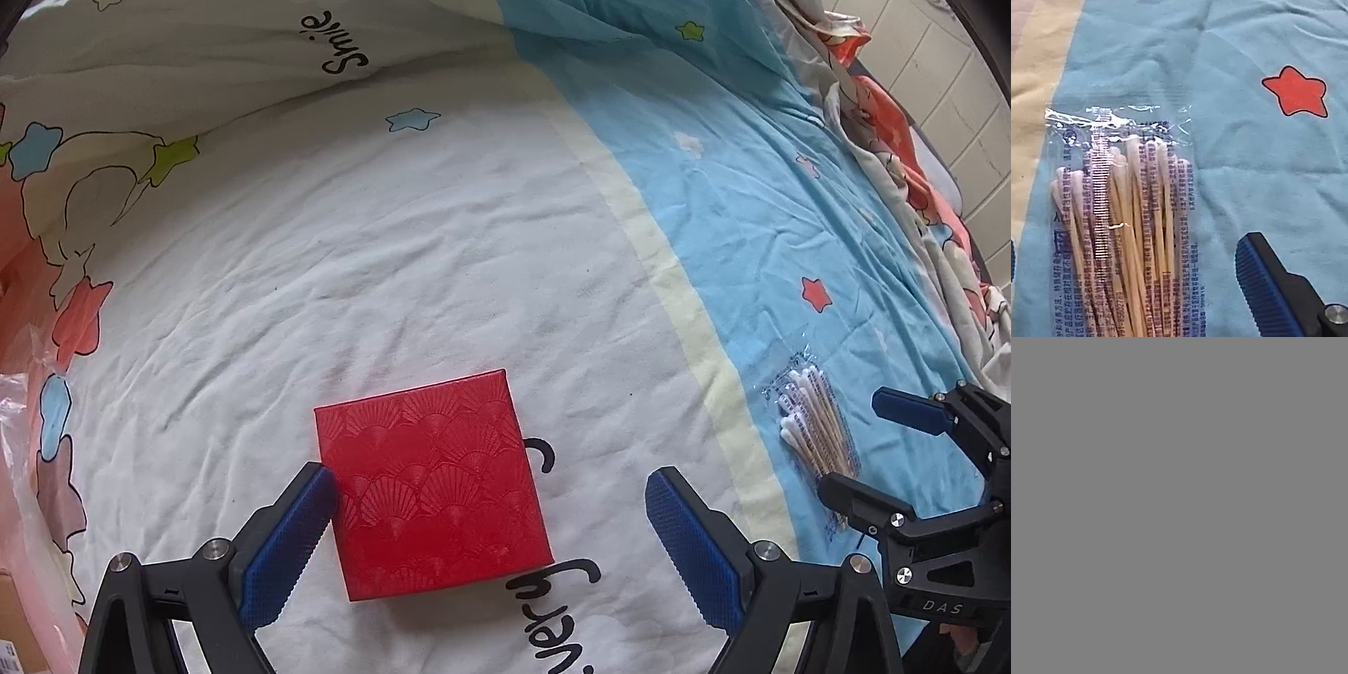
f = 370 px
depth at the surface at (1194,231): 0.15 m
the surface at (1339,101) distance from viewpoint: 0.17 m
Euclidean the surface at (1186,222)–the surface at (1162,55): 0.08 m
the surface at (1186,222) z-depth: 0.14 m
